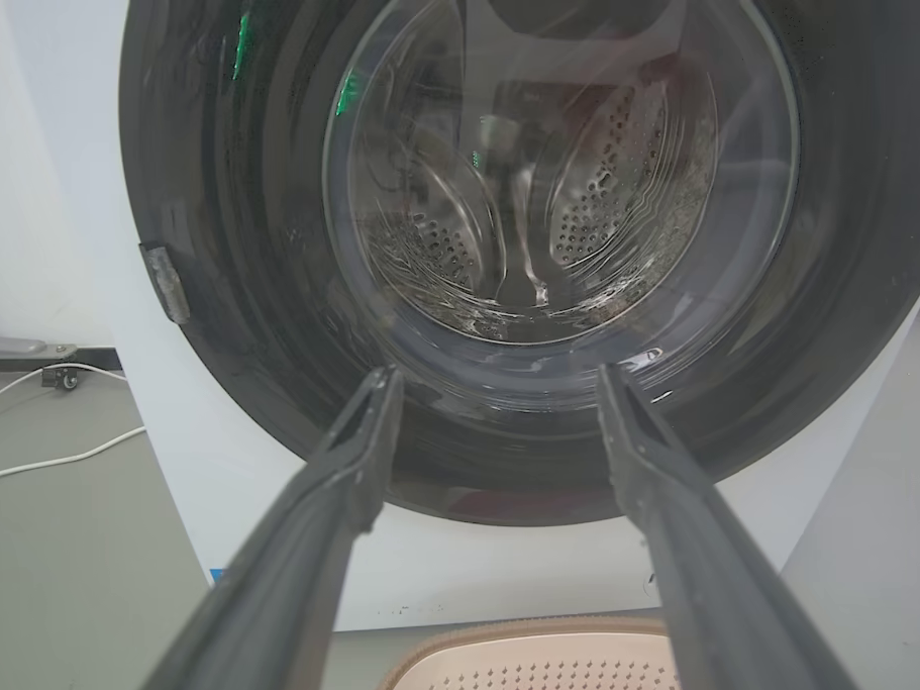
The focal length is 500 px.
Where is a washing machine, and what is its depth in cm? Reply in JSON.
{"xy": [757, 175], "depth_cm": 34.0}
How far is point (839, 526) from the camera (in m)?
0.732
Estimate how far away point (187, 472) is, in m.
0.397
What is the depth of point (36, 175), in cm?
77.5
